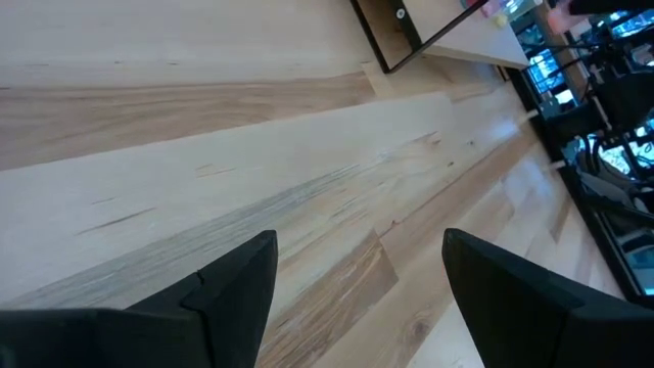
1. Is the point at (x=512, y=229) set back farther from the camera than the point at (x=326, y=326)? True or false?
True
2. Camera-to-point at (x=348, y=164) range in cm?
24.3 cm
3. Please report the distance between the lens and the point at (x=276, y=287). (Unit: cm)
17.1 cm
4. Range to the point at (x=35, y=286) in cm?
11.3 cm
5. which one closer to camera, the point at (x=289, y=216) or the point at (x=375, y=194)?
The point at (x=289, y=216)
